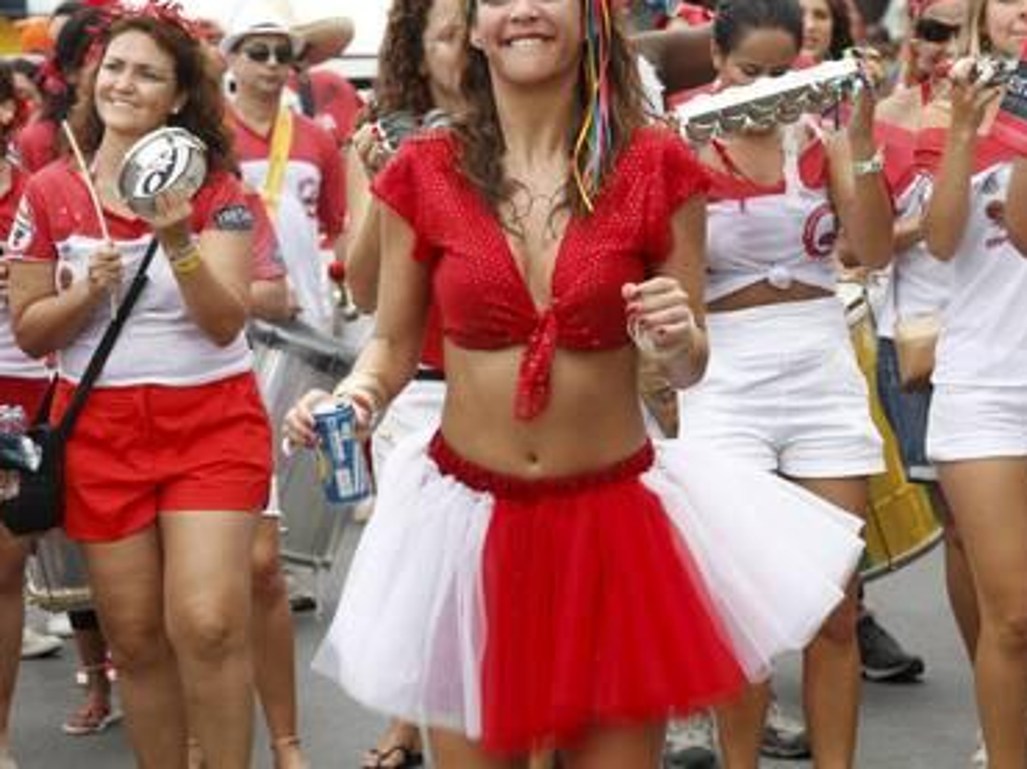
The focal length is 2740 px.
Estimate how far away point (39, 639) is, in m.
9.83
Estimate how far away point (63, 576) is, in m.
7.80
